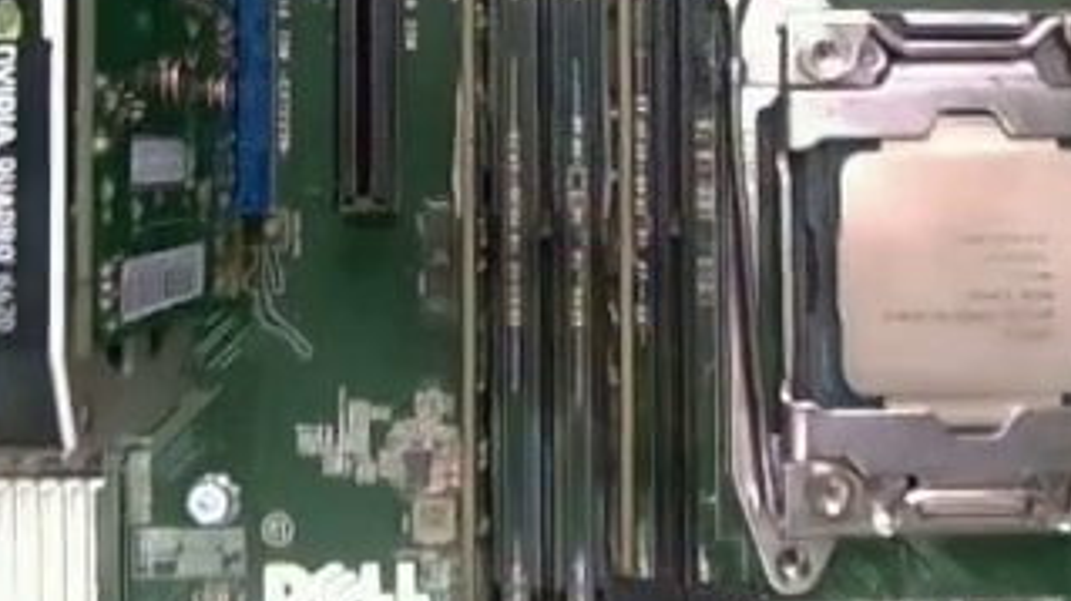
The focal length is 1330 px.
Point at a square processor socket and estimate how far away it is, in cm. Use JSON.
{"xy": [978, 253], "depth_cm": 20.9}
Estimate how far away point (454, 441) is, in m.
0.213
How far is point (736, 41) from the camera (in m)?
0.213
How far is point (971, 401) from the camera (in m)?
0.209
